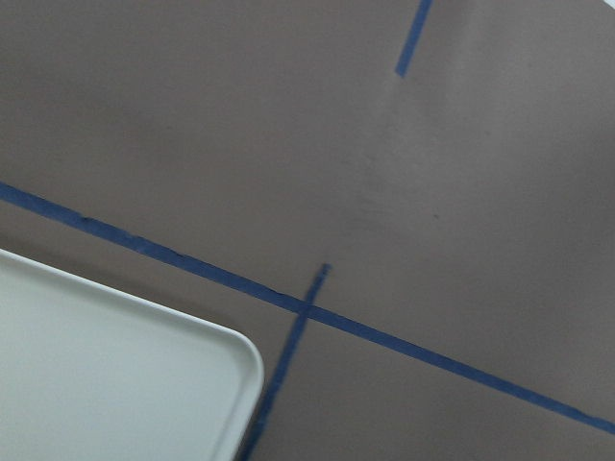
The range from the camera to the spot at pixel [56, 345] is 27 cm.
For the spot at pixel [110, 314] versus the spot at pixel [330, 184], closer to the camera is the spot at pixel [110, 314].
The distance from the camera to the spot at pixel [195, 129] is 31 cm.
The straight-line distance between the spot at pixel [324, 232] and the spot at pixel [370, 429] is 15 cm.
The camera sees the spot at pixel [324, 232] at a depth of 34 cm.
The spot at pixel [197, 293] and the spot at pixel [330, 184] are 13 cm apart.
